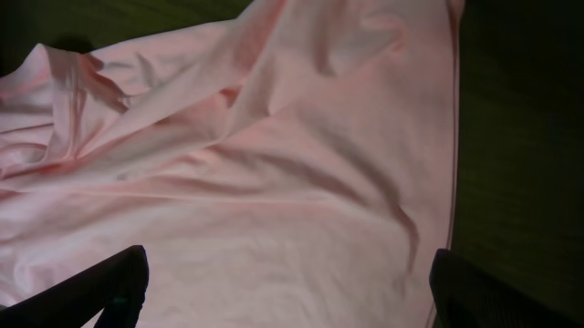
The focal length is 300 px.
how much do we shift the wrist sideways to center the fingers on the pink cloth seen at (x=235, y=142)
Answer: left by 4.6 centimeters
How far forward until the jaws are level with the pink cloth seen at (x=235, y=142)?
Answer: about 16.1 centimeters
